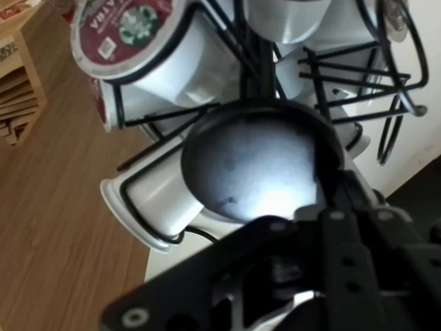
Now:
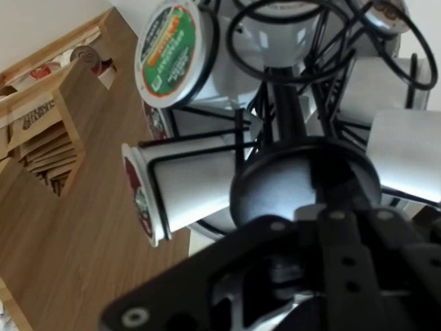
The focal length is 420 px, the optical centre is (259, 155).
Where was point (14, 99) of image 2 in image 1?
out of view
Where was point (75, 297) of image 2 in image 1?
[25, 251]
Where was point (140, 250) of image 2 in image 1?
[102, 210]
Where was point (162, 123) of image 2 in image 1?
moved
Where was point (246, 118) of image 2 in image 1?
moved
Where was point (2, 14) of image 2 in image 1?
out of view
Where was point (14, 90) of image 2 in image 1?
out of view
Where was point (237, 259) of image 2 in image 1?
on the gripper
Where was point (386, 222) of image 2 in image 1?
on the gripper
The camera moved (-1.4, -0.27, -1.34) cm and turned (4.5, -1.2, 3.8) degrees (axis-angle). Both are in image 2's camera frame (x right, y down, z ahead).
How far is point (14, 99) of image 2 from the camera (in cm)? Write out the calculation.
In image 1: out of view, so can't triangulate
Depth: about 36.7 cm
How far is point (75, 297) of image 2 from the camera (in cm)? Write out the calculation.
In image 1: (25, 251)
Lens distortion: small
Corrected for the turn = (25, 251) rotated by (-4.5, 1.2, -3.8) degrees = (39, 300)
Parallax in x = 39 - 75 = -36 px
Pixels from centre = 39 - 259 = -220 px
Depth = (focal length * move right - pixels from centre * move ahead) / parallax = (420 * (-1.4) - (-220) * (-1.34)) / (-36) = (-588 - 294.8) / (-36) = -882.8 / (-36) = 24.5 cm
